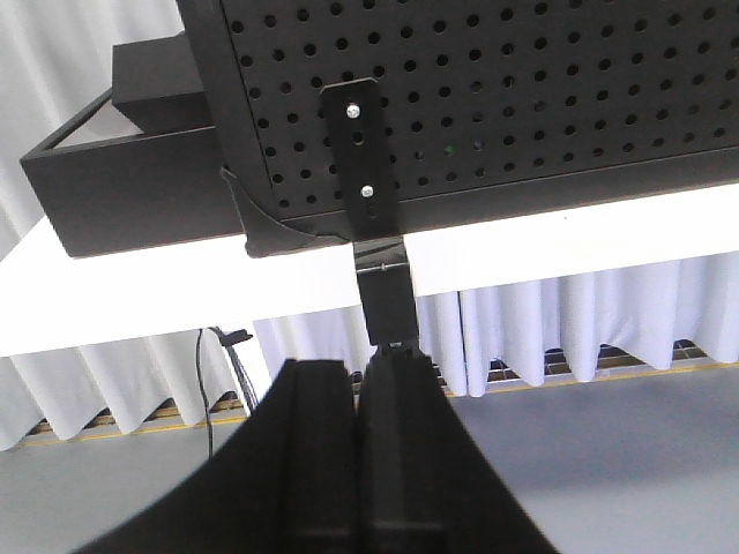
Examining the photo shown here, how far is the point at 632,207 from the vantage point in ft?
1.076

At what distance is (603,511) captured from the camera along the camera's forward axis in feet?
3.533

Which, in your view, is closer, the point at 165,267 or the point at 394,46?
the point at 394,46

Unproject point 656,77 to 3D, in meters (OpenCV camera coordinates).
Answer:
(0.153, -0.090, 0.293)

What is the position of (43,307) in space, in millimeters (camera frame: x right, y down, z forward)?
(-188, 33, 346)

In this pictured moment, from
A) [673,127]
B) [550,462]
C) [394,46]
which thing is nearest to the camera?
[394,46]

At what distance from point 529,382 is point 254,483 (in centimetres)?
136.0

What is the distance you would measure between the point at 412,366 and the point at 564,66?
23.7cm

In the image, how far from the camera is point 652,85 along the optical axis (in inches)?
11.62

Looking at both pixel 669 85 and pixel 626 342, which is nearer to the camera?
pixel 669 85

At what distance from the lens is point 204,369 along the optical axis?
4.432ft

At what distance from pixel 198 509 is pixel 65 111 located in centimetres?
112.5

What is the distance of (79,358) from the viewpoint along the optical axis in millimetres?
1387

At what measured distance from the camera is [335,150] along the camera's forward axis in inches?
12.14

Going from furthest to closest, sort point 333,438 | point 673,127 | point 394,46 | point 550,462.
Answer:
point 550,462 → point 673,127 → point 394,46 → point 333,438

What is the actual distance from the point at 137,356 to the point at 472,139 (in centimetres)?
124.6

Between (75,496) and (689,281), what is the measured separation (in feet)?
4.753

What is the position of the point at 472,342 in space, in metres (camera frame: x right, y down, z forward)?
(0.257, 0.197, 1.255)

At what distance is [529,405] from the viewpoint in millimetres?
1316

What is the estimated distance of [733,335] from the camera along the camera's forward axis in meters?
1.277

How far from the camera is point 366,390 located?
10.0 centimetres

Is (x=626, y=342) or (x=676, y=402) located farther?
(x=626, y=342)

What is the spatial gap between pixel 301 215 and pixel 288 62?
88mm
